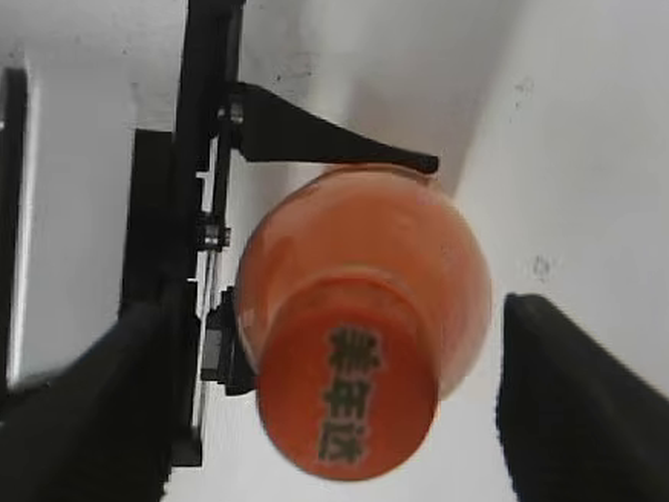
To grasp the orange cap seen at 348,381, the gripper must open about 0.027 m.
